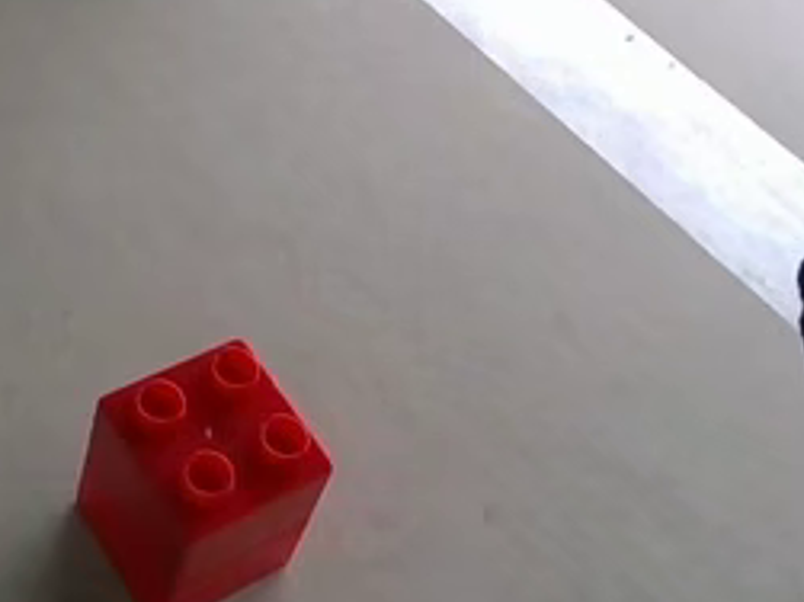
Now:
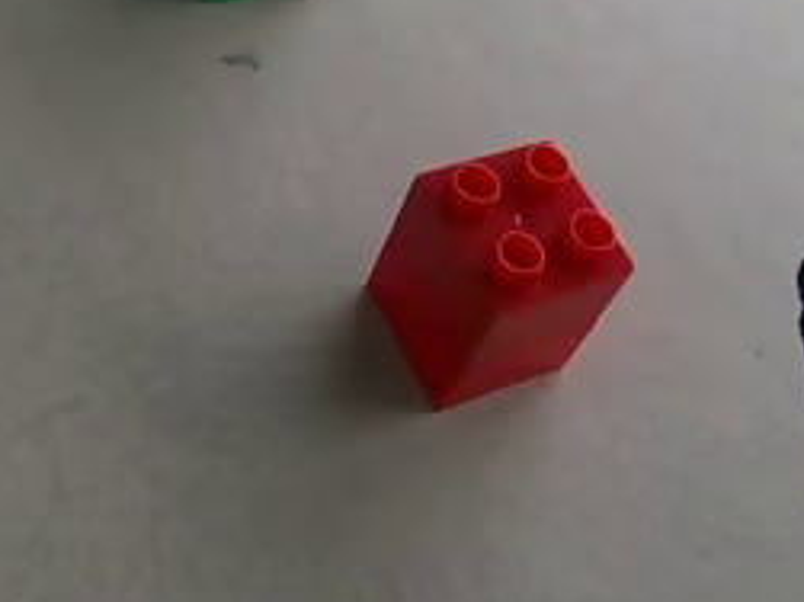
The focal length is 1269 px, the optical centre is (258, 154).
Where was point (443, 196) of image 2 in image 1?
[127, 419]
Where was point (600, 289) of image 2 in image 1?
[301, 495]
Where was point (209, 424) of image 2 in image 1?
out of view
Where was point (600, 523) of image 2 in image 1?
out of view
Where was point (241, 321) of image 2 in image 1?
out of view
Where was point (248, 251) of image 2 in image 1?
out of view
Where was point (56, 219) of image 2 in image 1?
out of view
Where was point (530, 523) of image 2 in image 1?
out of view
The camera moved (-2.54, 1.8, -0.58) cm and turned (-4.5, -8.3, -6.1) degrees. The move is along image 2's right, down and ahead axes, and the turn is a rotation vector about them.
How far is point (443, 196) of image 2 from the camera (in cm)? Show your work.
Match in image 1: (127, 419)
Lens distortion: small
With the camera's turn undone = (127, 419) rotated by (4.5, 8.3, 6.1) degrees = (290, 310)
Parallax in x = 290 - 443 = -153 px
Pixels from centre = 290 - 258 = 32 px
Depth = (focal length × move right - pixels from centre × move ahead) / parallax = (1269 × (-2.54) - 32 × (-0.58)) / (-153) = (-3223.26 - (-18.56)) / (-153) = -3204.7 / (-153) = 20.9 cm
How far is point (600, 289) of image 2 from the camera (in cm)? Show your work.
Match in image 1: (301, 495)
Lens distortion: small
With the camera's turn undone = (301, 495) rotated by (4.5, 8.3, 6.1) degrees = (453, 406)
Parallax in x = 453 - 600 = -147 px
Pixels from centre = 453 - 258 = 195 px
Depth = (focal length × move right - pixels from centre × move ahead) / parallax = (1269 × (-2.54) - 195 × (-0.58)) / (-147) = (-3223.26 - (-113.1)) / (-147) = -3110.16 / (-147) = 21.2 cm
